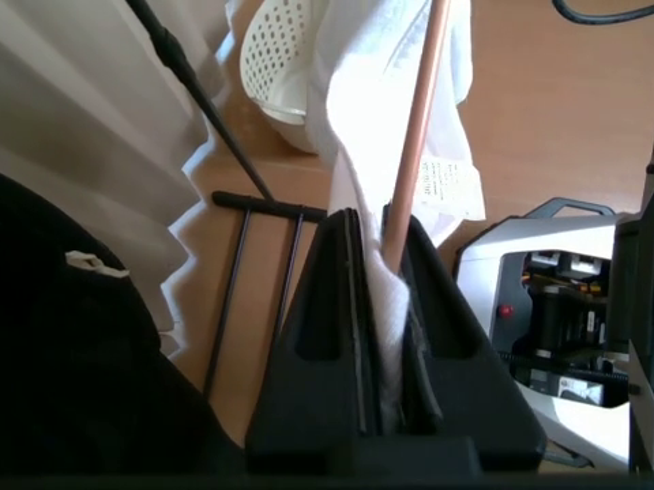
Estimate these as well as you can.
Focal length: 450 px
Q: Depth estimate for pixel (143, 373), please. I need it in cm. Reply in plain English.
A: It's 44cm away.
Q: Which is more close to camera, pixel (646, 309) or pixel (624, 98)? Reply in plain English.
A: That's pixel (646, 309).
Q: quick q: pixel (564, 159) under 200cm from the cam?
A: Yep
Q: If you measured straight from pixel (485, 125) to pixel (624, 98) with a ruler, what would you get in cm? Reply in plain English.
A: It's about 43cm.
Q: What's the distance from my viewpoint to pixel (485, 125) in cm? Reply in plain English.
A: Maybe 134cm.
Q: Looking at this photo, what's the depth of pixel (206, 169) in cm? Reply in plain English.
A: Pixel (206, 169) sits about 141cm away.
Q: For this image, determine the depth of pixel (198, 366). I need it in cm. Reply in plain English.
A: I'd say 128cm.
